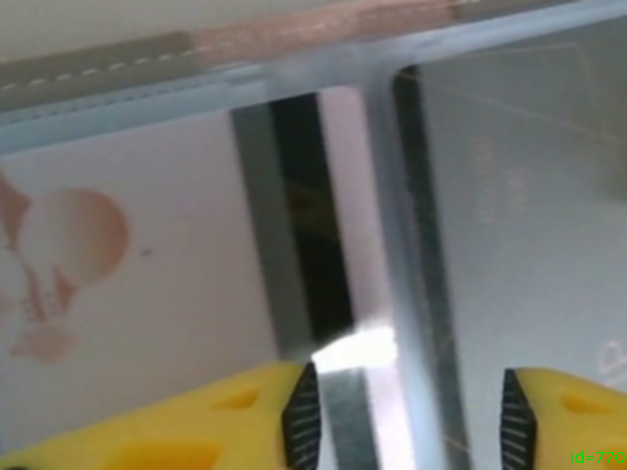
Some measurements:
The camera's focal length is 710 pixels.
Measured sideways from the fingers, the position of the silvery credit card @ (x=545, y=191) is 0.022 metres to the right.
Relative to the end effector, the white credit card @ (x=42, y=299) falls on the left.
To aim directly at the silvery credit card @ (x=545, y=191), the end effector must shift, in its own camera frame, up.
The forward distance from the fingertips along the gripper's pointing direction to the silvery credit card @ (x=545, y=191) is 0.035 metres.
